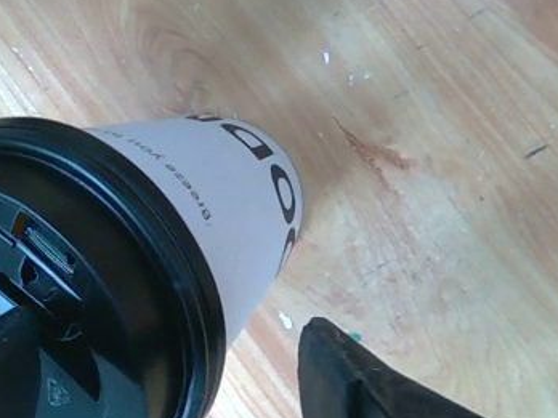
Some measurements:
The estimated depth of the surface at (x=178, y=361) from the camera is five inches.
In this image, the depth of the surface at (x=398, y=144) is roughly nine inches.
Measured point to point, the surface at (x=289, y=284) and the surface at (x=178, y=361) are five inches apart.
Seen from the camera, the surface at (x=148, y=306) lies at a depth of five inches.
